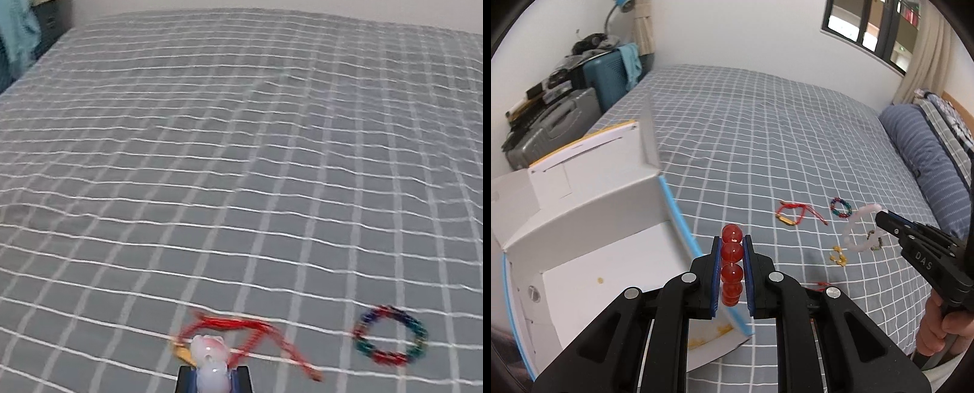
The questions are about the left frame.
Q: please estimate depth for the point at column 82, row 248
Answer in cm.
A: 43.1
Q: What's the extra depth of the point at column 359, row 22 beyond the checked bedsheet at column 338, row 147, in cm?
A: 36.9
Q: Which would the camera see as farther away: the point at column 263, row 24 or the point at column 470, row 90?
A: point at column 263, row 24
